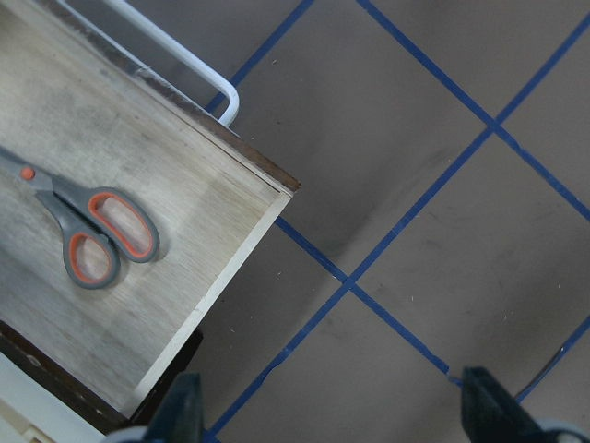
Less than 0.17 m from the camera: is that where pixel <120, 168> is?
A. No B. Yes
A
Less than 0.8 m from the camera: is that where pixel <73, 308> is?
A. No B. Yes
B
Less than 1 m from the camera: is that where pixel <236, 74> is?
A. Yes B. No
A
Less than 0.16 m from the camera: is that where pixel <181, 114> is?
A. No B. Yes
A
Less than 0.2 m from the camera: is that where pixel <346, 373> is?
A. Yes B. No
B
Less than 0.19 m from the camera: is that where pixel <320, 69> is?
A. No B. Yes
A
